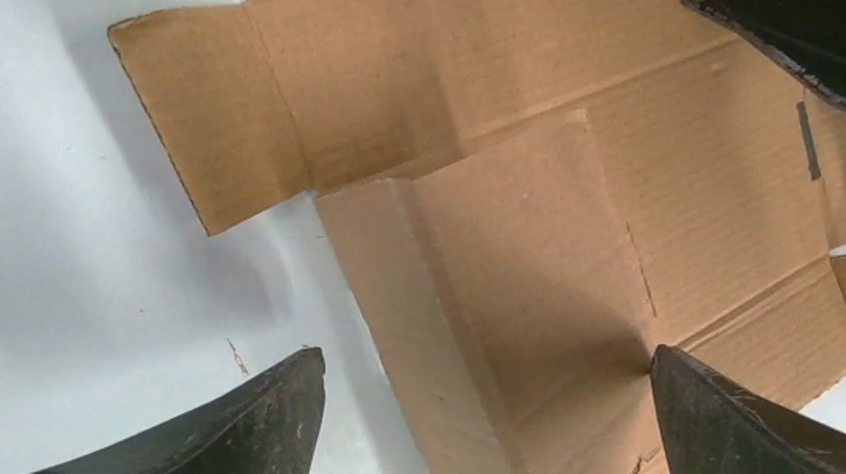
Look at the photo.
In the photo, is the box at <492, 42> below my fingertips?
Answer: no
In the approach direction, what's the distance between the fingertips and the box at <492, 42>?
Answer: 0.079 metres
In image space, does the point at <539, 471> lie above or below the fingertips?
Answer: below
